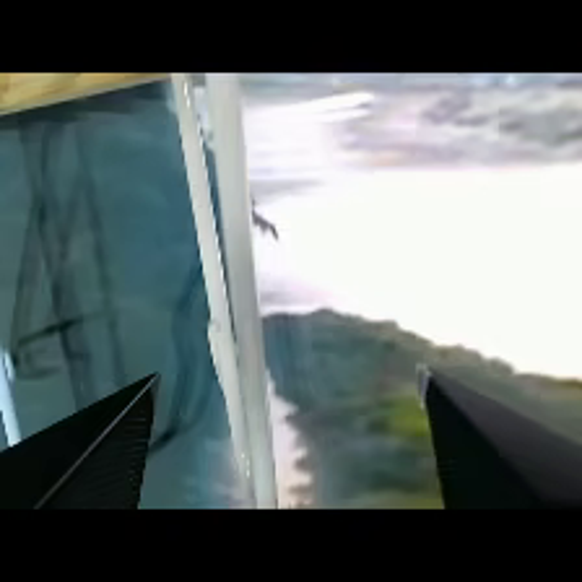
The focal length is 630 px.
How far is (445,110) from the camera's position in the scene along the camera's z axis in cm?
17.5

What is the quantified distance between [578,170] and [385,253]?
0.188 feet

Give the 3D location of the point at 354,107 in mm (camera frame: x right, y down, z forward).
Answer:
(25, -58, 186)

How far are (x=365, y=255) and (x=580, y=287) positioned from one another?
0.202 feet

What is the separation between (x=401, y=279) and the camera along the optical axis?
19.3 centimetres

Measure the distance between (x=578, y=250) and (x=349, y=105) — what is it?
7.7 centimetres

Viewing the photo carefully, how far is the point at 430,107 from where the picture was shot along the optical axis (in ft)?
0.58

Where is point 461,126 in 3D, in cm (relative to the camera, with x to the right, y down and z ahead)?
(5.3, -4.9, 17.4)

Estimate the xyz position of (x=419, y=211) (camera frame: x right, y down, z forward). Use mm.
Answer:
(44, -27, 185)

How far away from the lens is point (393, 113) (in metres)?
0.18

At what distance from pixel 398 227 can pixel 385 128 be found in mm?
29

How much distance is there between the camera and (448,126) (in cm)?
17.6

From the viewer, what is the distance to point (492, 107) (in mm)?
169

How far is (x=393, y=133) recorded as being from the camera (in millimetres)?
183

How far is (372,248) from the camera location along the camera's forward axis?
19.5 cm

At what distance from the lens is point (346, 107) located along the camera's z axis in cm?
18.7

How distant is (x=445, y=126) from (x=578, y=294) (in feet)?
0.19
